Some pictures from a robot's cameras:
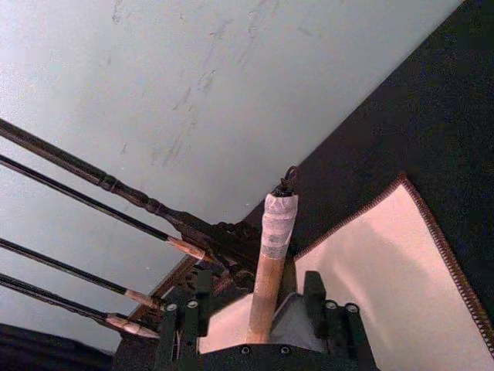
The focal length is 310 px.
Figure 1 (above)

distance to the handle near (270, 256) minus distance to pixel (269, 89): -23.0cm.
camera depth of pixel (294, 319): 20.9cm.
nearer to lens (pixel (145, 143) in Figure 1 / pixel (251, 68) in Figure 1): Pixel (251, 68) in Figure 1.
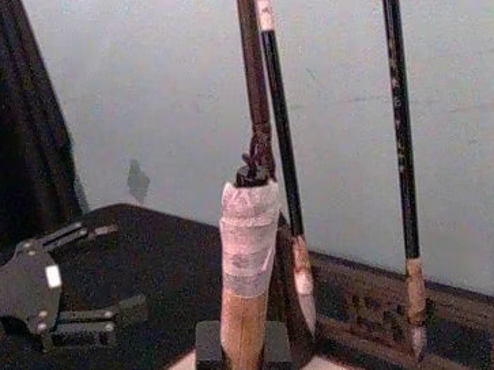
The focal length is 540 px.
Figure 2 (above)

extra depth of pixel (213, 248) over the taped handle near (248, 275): 53.4cm.
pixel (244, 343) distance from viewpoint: 14.3cm.
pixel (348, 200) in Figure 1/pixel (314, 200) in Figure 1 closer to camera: Pixel (348, 200) in Figure 1.
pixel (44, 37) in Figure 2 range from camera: 88.1cm.
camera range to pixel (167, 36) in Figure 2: 66.6cm.
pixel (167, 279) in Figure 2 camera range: 61.3cm.
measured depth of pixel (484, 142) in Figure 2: 44.5cm.
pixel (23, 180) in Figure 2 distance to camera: 94.2cm.
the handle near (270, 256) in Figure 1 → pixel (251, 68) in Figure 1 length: 27.3cm.
